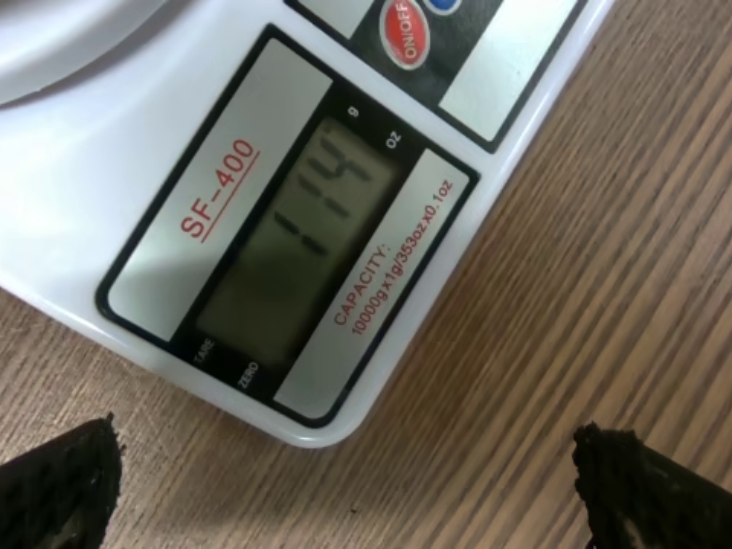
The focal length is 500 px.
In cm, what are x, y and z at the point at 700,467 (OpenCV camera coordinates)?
(9.3, 5.3, 13.6)

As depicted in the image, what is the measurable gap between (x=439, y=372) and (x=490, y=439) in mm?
23

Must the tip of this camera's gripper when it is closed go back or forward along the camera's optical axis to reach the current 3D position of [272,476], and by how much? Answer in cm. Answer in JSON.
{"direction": "forward", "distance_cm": 2.9}

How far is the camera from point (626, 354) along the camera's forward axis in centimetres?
13.4

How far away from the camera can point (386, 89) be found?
106 mm

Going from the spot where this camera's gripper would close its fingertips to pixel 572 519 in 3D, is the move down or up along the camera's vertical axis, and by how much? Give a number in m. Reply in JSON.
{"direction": "down", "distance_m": 0.032}

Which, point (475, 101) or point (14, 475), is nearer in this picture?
point (14, 475)

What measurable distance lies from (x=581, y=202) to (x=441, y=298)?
46 mm

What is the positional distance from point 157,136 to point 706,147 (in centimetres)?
14.0

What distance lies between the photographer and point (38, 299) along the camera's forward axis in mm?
95

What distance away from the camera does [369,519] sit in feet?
0.416

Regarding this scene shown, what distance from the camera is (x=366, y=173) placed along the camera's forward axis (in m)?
0.106

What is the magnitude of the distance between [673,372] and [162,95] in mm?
144

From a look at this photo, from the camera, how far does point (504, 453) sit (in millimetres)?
130

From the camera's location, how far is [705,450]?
0.137 m

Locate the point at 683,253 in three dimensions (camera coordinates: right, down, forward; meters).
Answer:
(0.087, -0.006, 0.135)

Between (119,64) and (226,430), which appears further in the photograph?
(226,430)

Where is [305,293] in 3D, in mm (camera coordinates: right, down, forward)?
(-13, 4, 105)

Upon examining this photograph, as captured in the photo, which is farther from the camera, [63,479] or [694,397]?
[694,397]

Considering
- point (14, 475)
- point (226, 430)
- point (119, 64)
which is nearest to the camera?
point (14, 475)

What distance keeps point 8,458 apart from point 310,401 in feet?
0.251

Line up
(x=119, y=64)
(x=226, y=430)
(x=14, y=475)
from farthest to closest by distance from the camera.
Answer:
(x=226, y=430) > (x=119, y=64) > (x=14, y=475)

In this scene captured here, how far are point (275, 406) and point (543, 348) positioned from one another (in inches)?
2.82

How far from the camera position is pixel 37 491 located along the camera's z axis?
7.1 cm

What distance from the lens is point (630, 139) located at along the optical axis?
13.3 cm

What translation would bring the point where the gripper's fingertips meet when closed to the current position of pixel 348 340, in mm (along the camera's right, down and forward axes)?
(-2, -20, 13)

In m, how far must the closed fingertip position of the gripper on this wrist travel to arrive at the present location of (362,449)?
0.033
